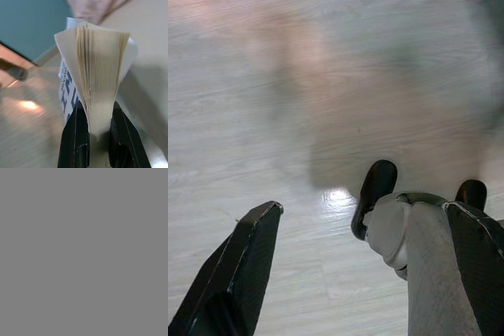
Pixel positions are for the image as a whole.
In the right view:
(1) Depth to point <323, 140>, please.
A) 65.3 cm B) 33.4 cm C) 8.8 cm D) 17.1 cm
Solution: A) 65.3 cm
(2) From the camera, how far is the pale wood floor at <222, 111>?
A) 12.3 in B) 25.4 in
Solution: B) 25.4 in
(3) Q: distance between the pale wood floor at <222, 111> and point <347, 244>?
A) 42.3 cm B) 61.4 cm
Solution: A) 42.3 cm
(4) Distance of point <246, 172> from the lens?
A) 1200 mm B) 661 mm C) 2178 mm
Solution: B) 661 mm
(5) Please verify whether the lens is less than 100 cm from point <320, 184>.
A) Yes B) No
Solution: A) Yes
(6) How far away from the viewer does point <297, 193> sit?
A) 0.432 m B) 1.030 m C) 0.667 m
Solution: C) 0.667 m
